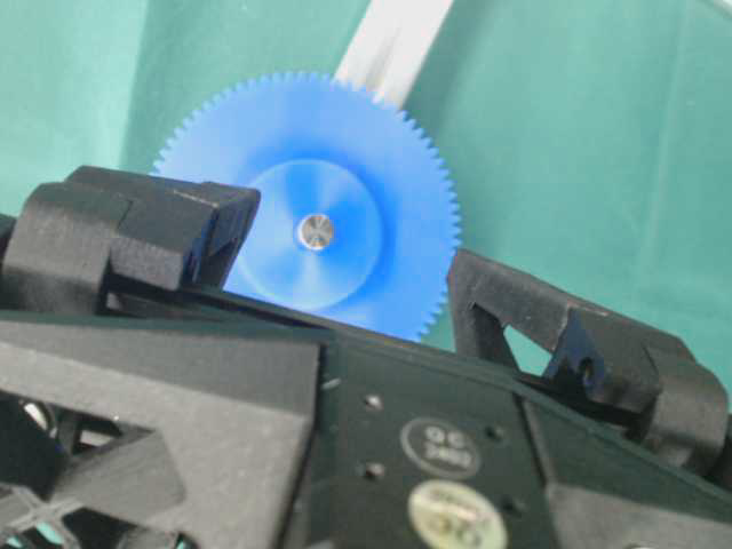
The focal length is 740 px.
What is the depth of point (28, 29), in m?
0.285
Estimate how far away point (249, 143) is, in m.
0.262
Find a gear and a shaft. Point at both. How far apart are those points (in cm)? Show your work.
Gear: pixel (378, 161), depth ≈ 26.5 cm
Shaft: pixel (315, 231), depth ≈ 25.7 cm
Difference across the image ≈ 3.4 cm
Depth difference = 26.5 - 25.7 = 0.8 cm
Straight-line distance = sqrt(difference across the image^2 + depth difference^2) = sqrt(3.4^2 + 0.8^2) = 3.5 cm
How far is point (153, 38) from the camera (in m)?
0.287
